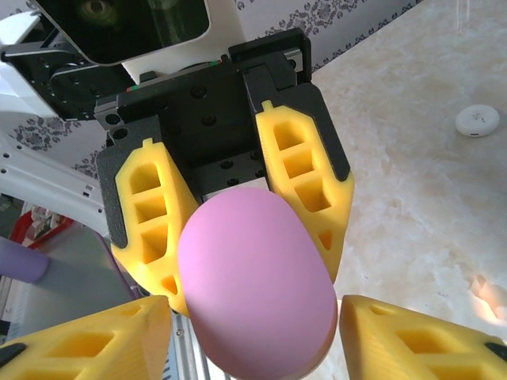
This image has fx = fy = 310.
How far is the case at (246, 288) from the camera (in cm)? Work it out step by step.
Actual span ≈ 3.7 cm
Opposite edges: (188, 309), (322, 262)
Apparent span = √((322 - 188)² + (309 - 262)²) = 142 px
Depth = focal length · actual span / apparent span = 310 · 3.7 / 142 = 8.1 cm
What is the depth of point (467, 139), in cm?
42.9
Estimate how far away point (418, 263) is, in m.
0.37
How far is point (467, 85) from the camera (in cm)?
47.4
